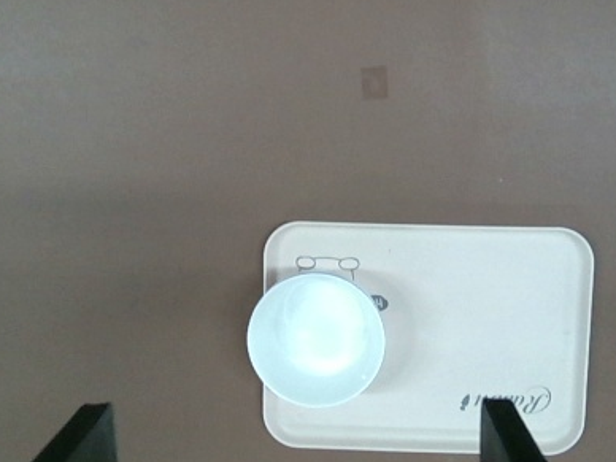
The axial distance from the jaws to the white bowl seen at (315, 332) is 39.8 centimeters.
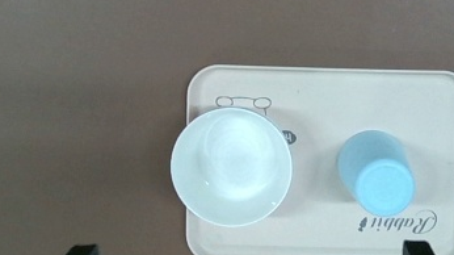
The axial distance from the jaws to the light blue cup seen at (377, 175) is 30.3 centimeters.
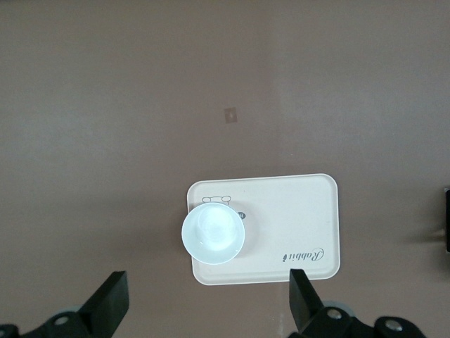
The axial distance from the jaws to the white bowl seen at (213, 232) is 38.2 centimeters.
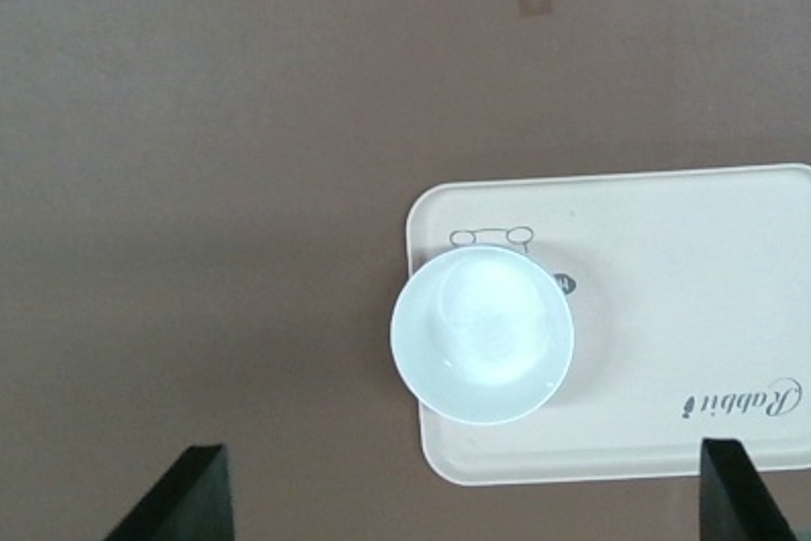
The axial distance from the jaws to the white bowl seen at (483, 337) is 38.3 centimeters.
